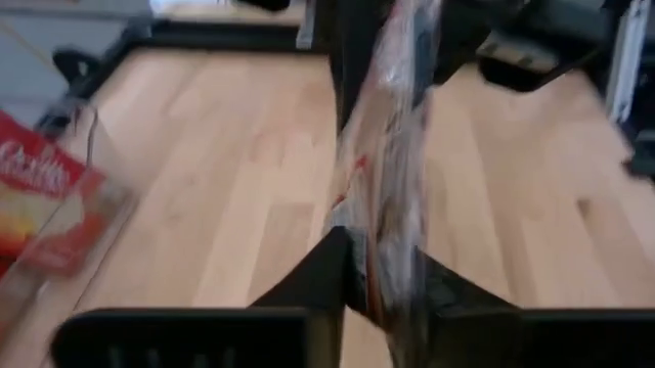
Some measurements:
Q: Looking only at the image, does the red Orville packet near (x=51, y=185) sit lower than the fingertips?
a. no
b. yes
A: a
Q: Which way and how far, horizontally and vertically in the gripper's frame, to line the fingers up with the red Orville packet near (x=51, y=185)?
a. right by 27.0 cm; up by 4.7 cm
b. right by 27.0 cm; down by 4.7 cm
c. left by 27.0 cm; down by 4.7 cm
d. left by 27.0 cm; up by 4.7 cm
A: c
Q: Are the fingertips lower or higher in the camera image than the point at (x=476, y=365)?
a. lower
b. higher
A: b
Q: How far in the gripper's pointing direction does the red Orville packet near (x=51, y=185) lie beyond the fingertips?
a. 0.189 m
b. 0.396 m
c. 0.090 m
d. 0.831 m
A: a
